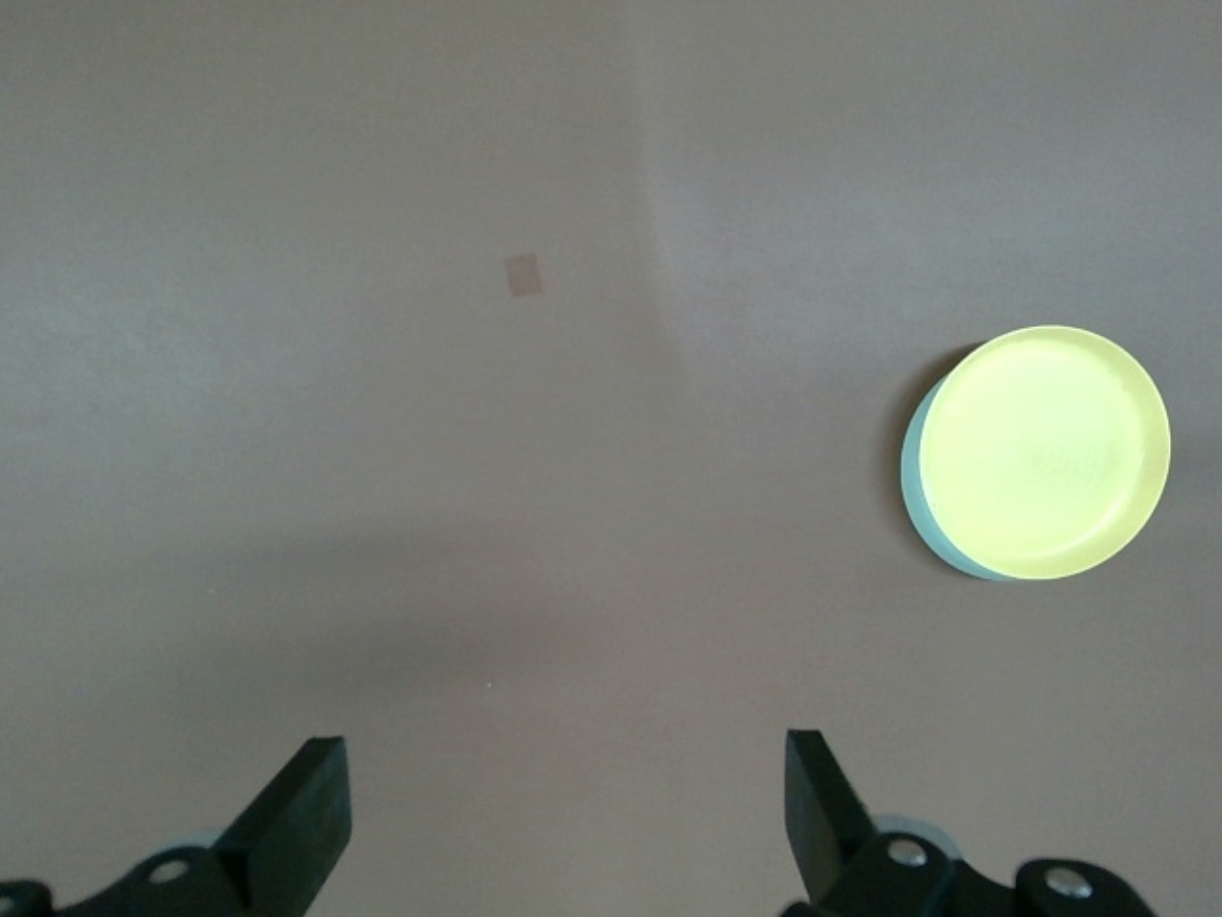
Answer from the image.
Measure the width of the yellow plate from the image. I need it in cm. Round it.

18

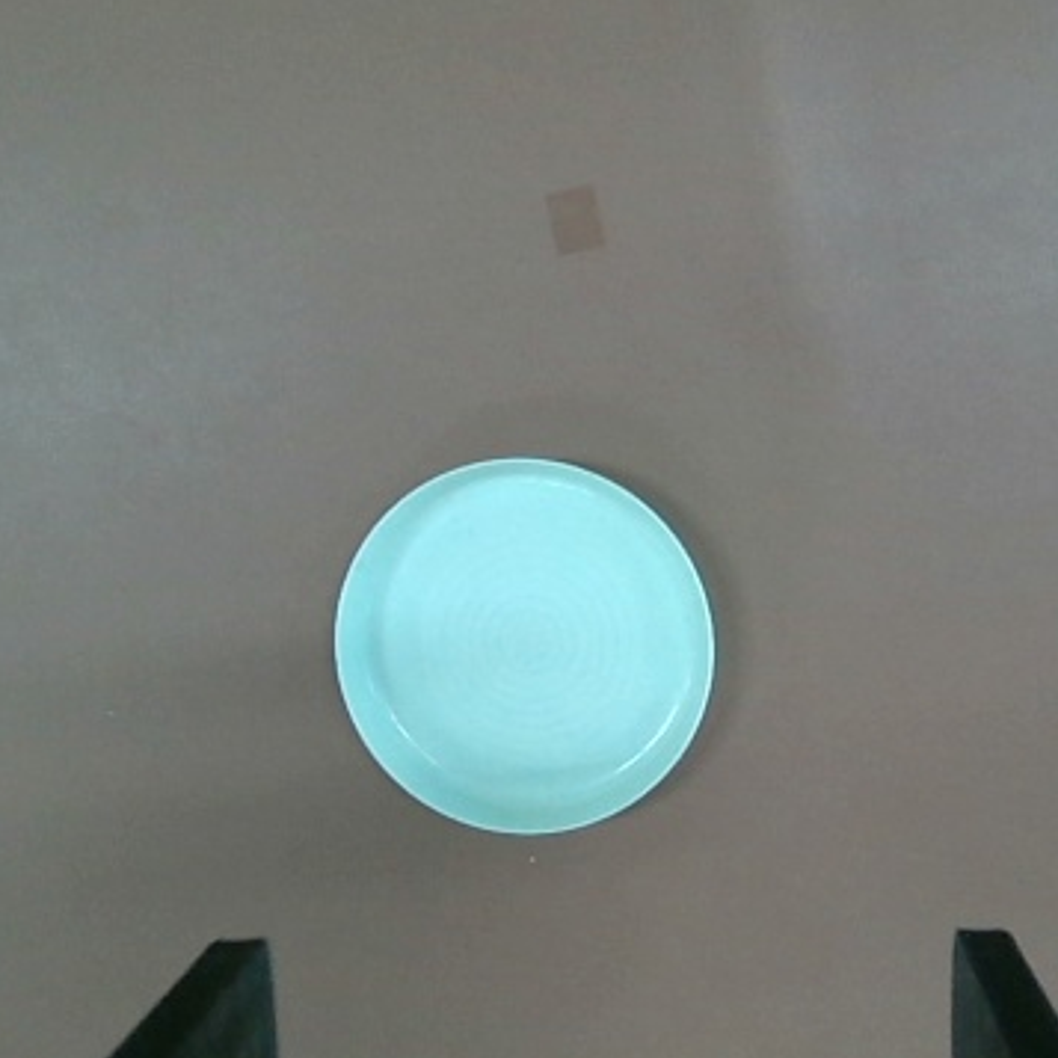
Measure the width of the plate from the image. I need it in cm. Round it.

19

